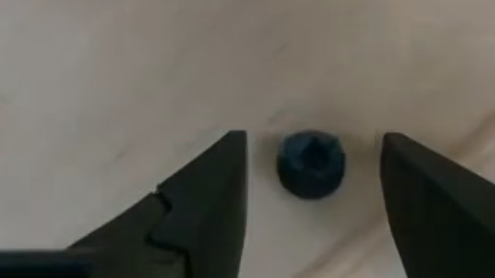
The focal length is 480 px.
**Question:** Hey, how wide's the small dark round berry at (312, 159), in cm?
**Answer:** 1.6 cm

